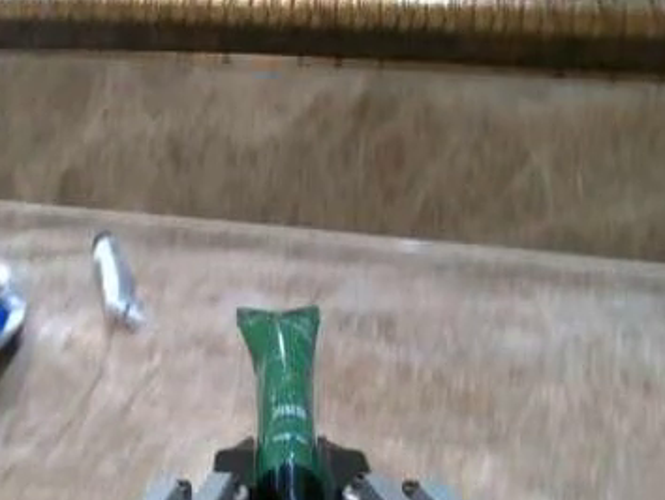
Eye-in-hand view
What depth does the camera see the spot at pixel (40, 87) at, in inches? Around 20.5 inches.
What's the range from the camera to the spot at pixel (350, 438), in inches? Around 12.9 inches.
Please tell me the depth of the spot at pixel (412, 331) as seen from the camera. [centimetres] Around 41.3 centimetres.
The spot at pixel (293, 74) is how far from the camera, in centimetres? Around 49.3 centimetres.
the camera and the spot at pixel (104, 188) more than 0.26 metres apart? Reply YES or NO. YES.
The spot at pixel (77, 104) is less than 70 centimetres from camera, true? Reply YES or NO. YES.
